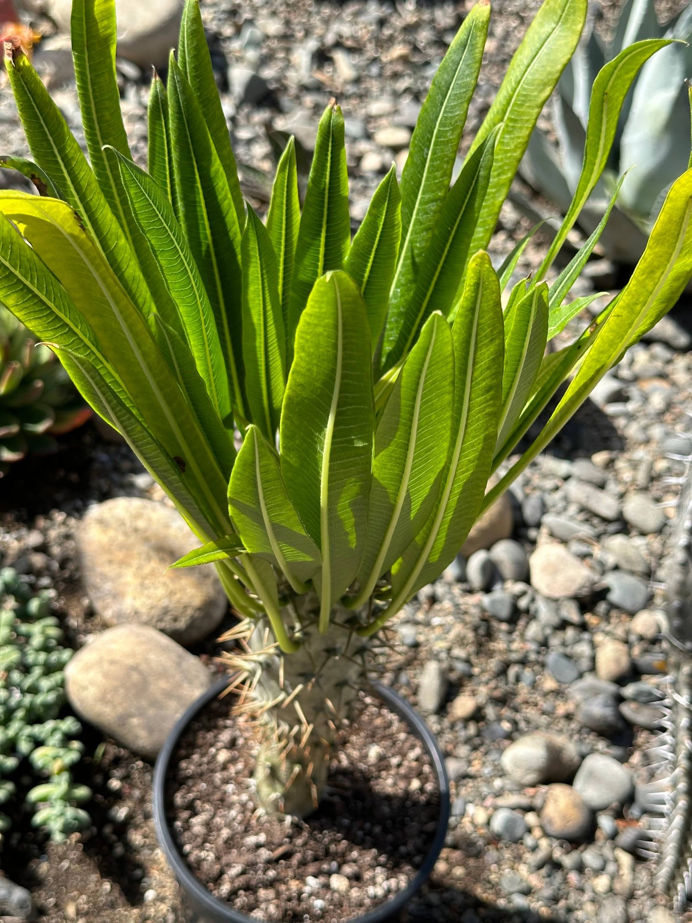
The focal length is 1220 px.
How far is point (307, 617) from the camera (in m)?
0.552
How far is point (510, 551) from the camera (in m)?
0.885
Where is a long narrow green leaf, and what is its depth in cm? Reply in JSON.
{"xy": [462, 440], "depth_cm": 46.8}
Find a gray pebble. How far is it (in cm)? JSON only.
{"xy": [604, 782], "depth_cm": 77.7}
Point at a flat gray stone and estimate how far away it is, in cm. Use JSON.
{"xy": [135, 686], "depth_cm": 76.2}
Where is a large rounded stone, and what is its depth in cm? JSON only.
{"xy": [142, 570], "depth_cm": 83.2}
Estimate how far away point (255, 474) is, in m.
0.459
